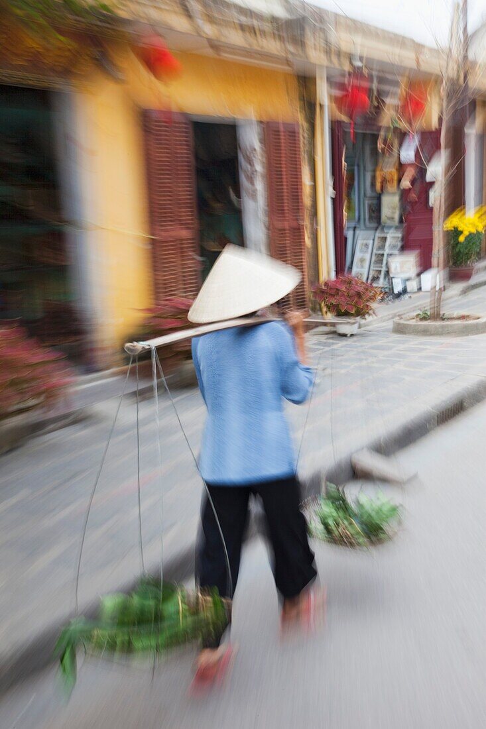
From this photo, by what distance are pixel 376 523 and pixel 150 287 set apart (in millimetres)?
4680

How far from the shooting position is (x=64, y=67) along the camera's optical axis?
246 inches

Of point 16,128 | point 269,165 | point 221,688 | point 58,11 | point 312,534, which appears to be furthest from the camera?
point 269,165

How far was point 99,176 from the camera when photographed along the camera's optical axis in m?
6.91

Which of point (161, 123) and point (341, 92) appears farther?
point (341, 92)

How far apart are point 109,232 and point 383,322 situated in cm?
454

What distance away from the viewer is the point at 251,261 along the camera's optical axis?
278 cm

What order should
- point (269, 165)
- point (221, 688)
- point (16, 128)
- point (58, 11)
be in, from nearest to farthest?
point (221, 688)
point (58, 11)
point (16, 128)
point (269, 165)

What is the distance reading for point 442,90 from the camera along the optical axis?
8.74 meters

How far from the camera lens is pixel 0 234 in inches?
261

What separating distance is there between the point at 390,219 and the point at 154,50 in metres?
7.09

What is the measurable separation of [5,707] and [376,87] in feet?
31.8

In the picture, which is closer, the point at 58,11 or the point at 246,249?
the point at 58,11

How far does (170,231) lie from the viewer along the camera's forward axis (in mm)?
7520

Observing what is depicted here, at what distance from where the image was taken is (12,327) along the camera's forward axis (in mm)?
5914

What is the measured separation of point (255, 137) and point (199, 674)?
7378 mm

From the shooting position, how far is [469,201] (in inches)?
576

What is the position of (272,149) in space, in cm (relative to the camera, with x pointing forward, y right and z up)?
(892, 37, 264)

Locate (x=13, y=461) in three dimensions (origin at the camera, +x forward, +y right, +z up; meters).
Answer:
(5.19, -1.64, -0.69)

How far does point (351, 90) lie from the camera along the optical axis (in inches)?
361

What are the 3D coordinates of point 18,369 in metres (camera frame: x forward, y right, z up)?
(5.09, -1.58, -0.03)

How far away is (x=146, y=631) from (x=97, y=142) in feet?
18.2

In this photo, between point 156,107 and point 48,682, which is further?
point 156,107
